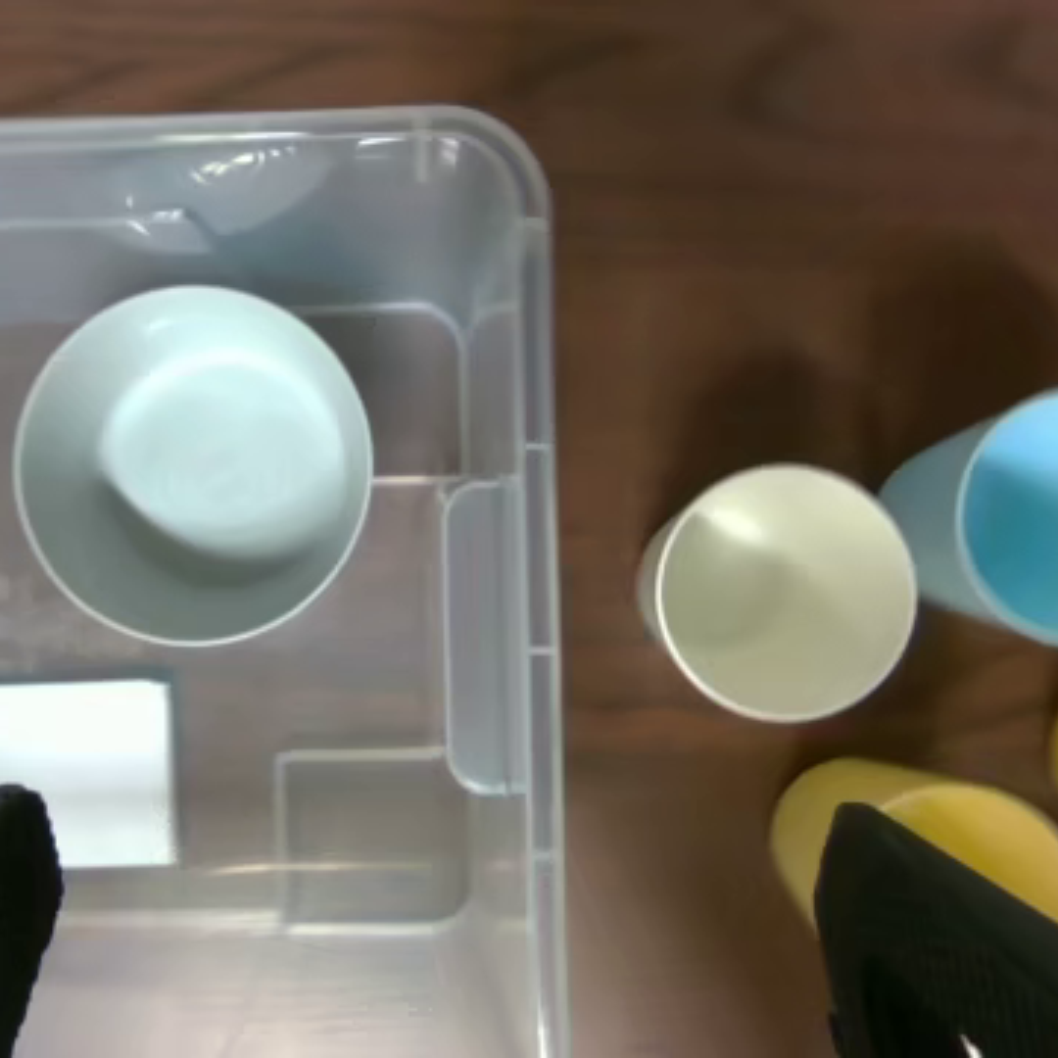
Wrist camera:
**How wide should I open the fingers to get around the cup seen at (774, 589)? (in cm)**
8 cm.

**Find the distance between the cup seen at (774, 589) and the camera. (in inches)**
13 in.

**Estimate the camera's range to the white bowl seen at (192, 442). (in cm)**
36 cm.

